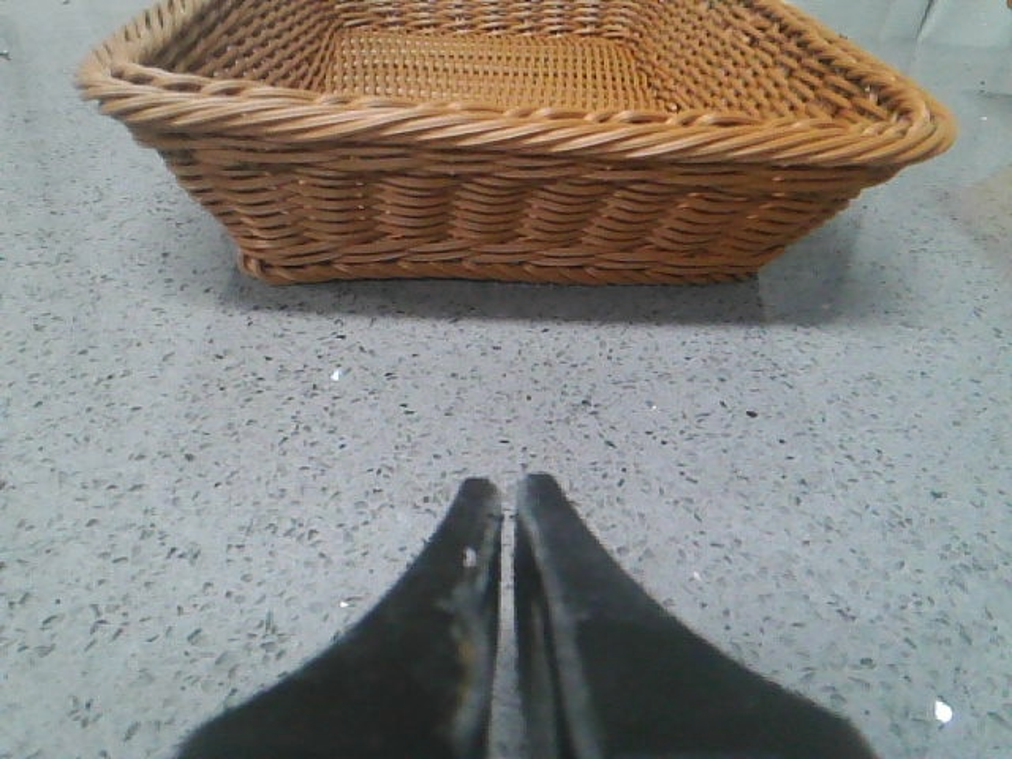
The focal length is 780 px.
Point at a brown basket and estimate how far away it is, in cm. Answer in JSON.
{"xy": [522, 151], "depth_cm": 19.5}
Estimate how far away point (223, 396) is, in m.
0.203
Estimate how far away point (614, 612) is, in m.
0.074
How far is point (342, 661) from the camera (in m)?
0.065
